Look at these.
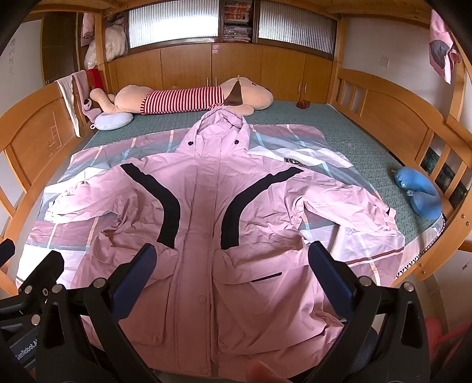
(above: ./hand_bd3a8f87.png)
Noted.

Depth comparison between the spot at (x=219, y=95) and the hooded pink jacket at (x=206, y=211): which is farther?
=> spot at (x=219, y=95)
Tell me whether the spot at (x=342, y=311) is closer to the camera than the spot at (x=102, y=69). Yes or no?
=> Yes.
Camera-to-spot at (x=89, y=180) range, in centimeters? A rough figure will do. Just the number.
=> 53
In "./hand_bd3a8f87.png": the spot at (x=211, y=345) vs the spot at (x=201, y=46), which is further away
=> spot at (x=201, y=46)
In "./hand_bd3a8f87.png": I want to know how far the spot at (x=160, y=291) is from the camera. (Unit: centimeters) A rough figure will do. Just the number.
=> 29
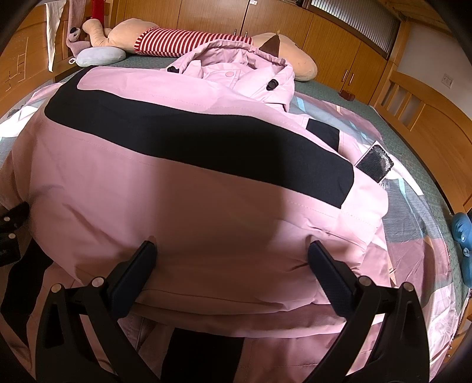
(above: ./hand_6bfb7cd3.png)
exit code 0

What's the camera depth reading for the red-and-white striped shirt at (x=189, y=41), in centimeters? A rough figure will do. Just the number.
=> 56
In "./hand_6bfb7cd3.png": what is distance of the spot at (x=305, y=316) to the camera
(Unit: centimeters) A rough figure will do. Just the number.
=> 9
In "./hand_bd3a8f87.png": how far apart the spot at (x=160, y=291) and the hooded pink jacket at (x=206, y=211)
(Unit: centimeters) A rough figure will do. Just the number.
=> 23
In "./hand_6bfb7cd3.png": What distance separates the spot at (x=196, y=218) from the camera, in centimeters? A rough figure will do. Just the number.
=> 10
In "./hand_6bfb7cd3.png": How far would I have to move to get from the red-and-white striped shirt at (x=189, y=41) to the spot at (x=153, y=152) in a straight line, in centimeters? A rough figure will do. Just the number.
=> 79
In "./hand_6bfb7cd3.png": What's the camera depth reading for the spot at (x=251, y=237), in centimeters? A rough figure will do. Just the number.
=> 10
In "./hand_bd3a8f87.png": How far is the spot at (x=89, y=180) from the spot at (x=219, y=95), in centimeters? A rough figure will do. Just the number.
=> 85
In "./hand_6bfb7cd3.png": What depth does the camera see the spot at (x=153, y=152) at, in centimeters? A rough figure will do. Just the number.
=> 11
